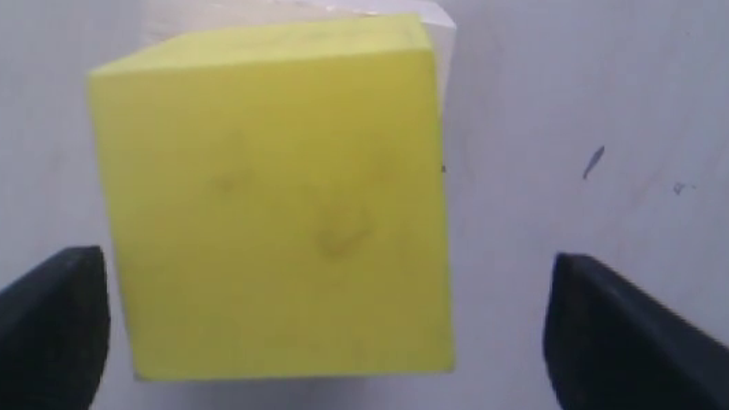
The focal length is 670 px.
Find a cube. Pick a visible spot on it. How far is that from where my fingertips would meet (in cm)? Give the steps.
Where the fingertips would meet: pixel (337, 300), depth ≈ 12.0 cm
Cube: pixel (270, 154), depth ≈ 11.2 cm
Ahead = object depth − fingertip depth = 11.2 − 12.0 = -0.8 cm
Right of the fingertips ≈ -1.1 cm
Down from the fingertips ≈ -2.6 cm
Distance = √(ahead² + right² + down²) = √((-0.8)² + (-1.1)² + (-2.6)²) = 2.9 cm
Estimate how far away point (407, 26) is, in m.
0.142
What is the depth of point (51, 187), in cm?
27.1
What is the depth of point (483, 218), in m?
0.258
